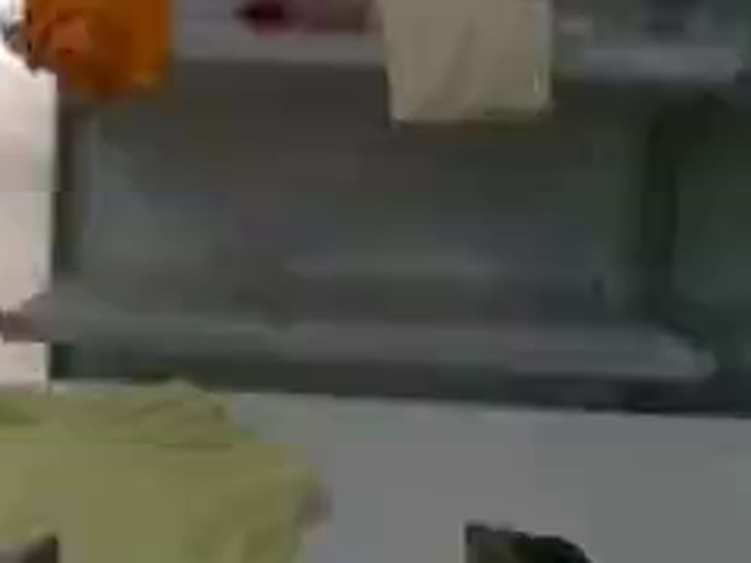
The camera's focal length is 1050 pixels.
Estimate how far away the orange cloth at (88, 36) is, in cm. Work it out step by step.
Physical size ≈ 18.5 cm
Edge pixels: (20, 36), (171, 36)
Size in the image = 171 - 20 = 151 px
Distance = focal length × physical size / size in the image = 1050 × 18.5 / 151 = 128.6 cm
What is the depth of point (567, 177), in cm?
159.3
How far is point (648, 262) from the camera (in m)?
1.579
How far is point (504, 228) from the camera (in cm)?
161.9
